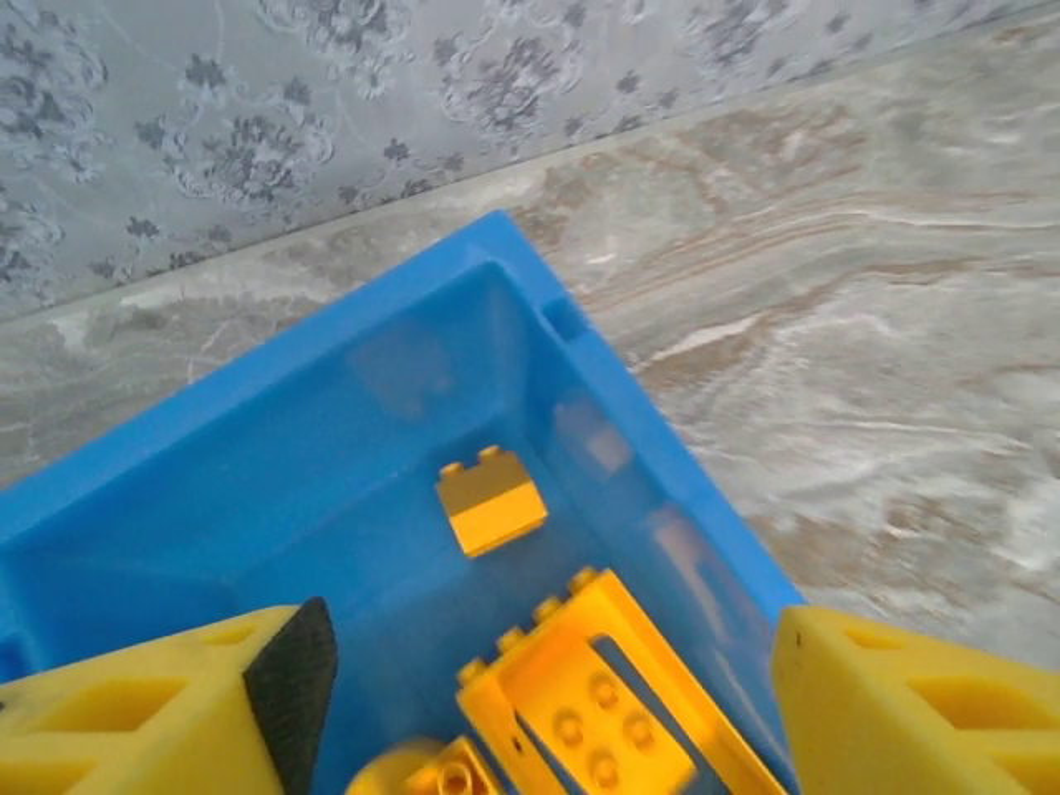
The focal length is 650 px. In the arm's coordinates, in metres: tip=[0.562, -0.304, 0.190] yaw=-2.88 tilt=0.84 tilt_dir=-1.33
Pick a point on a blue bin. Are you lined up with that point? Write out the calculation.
Blue bin: at (249, 431)
Going straight down, the gripper lands at: (537, 658)
Offset right in the picture ≈ -0.074 m
Offset up in the picture ≈ 0.052 m
Picture right, in the arm's axes = (cos(yaw), sin(yaw)) = (cos(-2.88), sin(-2.88)) = (-0.966, -0.259)
Picture up, in the arm's axes = (-sin(yaw), cos(yaw)) = (0.259, -0.966)
Move = offset right × picture right + offset up × picture up = -0.074 × (-0.966, -0.259) + 0.052 × (0.259, -0.966) = (0.085, -0.031) m
New position = tip + move = (0.562, -0.304) + (0.085, -0.031) = (0.647, -0.335) m
Length of the move = √(0.085² + (-0.031)²) = 0.090 m
Lined up (within 0.02 m)? 0.090 ≥ 0.02, so no
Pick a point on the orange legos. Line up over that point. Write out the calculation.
Orange legos: at (603, 713)
Going straight down, the gripper lands at: (537, 658)
Offset right in the picture ≈ 0.022 m
Offset up in the picture ≈ -0.016 m
Picture right, in the arm's axes = (cos(yaw), sin(yaw)) = (cos(-2.88), sin(-2.88)) = (-0.966, -0.259)
Picture up, in the arm's axes = (-sin(yaw), cos(yaw)) = (0.259, -0.966)
Move = offset right × picture right + offset up × picture up = 0.022 × (-0.966, -0.259) + (-0.016) × (0.259, -0.966) = (-0.025, 0.010) m
New position = tip + move = (0.562, -0.304) + (-0.025, 0.010) = (0.537, -0.294) m
Length of the move = √((-0.025)² + 0.010²) = 0.027 m
Lined up to begin with (within 0.02 m)? 0.027 ≥ 0.02, so no
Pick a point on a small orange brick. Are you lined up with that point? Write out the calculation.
Small orange brick: at (491, 502)
Going straight down, the gripper lands at: (537, 658)
Offset right in the picture ≈ -0.017 m
Offset up in the picture ≈ 0.050 m
Picture right, in the arm's axes = (cos(yaw), sin(yaw)) = (cos(-2.88), sin(-2.88)) = (-0.966, -0.259)
Picture up, in the arm's axes = (-sin(yaw), cos(yaw)) = (0.259, -0.966)
Move = offset right × picture right + offset up × picture up = -0.017 × (-0.966, -0.259) + 0.050 × (0.259, -0.966) = (0.029, -0.044) m
New position = tip + move = (0.562, -0.304) + (0.029, -0.044) = (0.591, -0.348) m
Length of the move = √(0.029² + (-0.044)²) = 0.053 m
Lined up (within 0.02 m)? 0.053 ≥ 0.02, so no
